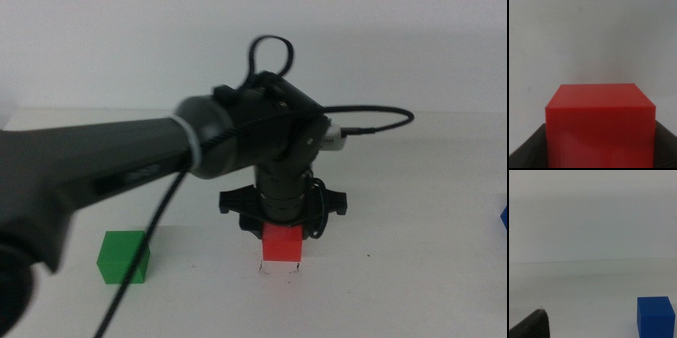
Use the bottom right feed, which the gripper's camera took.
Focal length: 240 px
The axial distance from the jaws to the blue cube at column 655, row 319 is 19.3 centimetres.
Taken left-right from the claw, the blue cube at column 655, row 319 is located 6.2 centimetres right.
